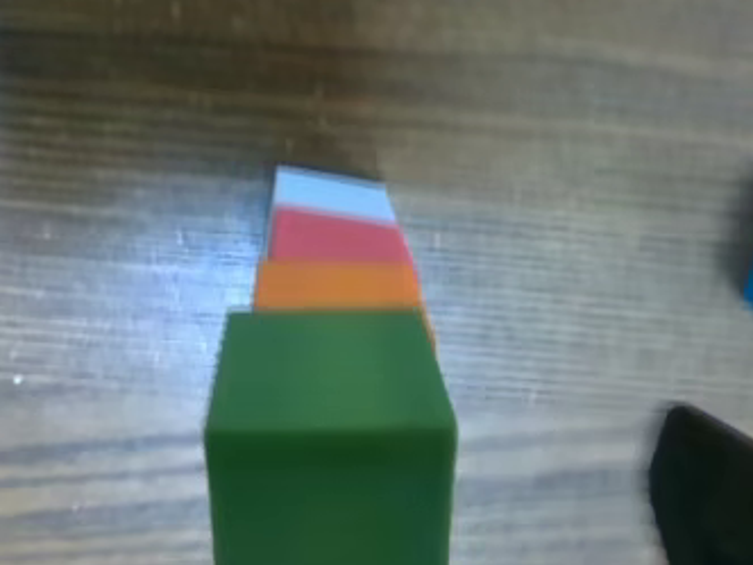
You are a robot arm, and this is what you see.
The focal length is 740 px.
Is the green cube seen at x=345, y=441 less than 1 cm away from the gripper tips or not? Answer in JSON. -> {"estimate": false}
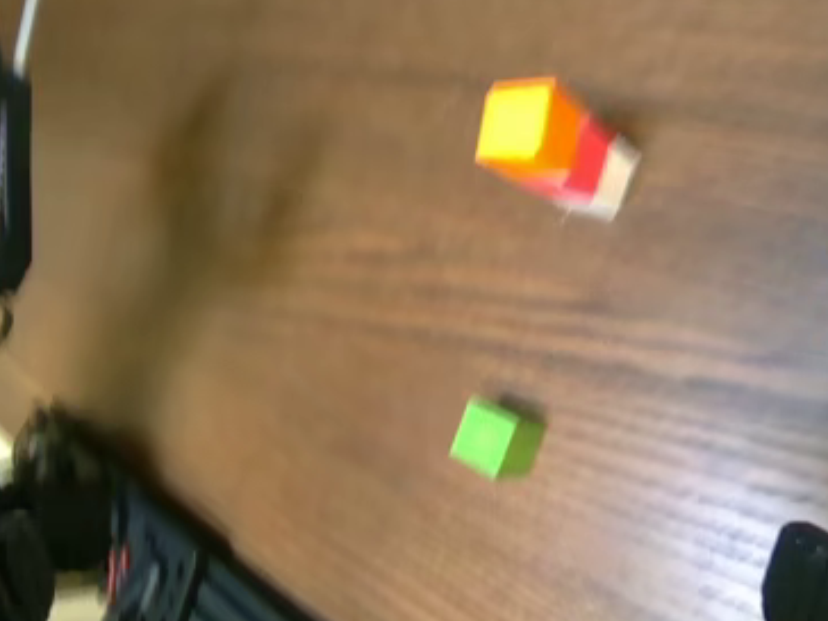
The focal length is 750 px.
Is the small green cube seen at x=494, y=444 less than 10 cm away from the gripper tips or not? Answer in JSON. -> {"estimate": false}
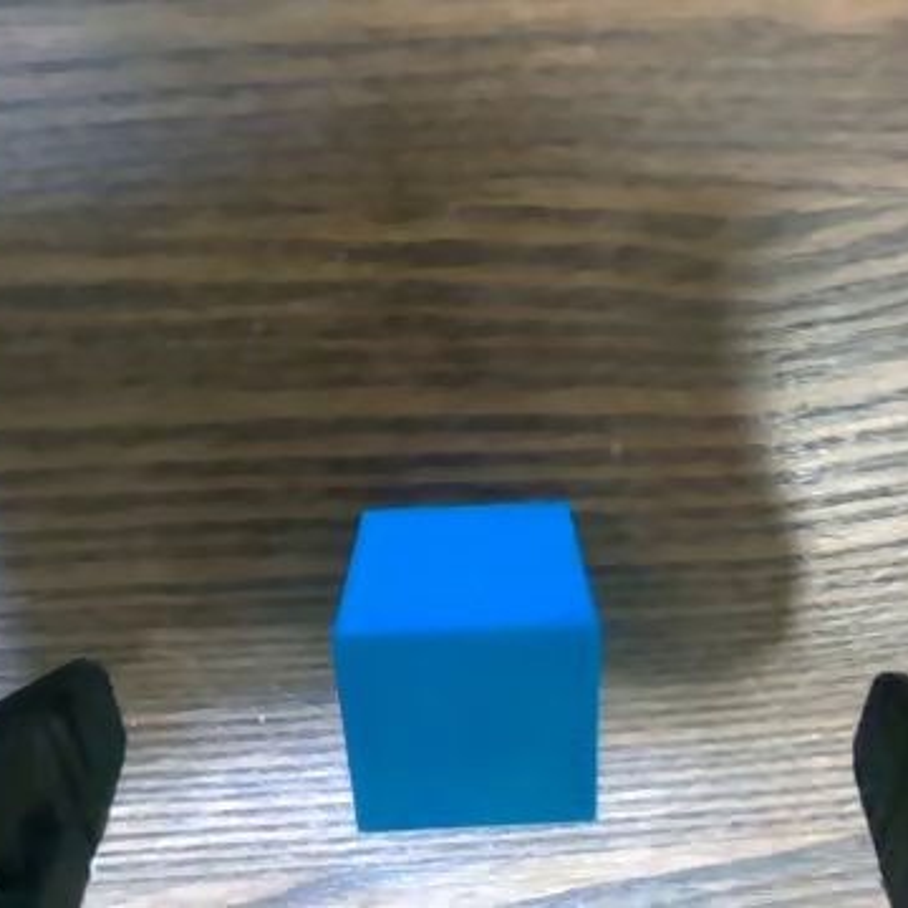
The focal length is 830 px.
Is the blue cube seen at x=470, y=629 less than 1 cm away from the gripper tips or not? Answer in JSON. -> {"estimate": false}
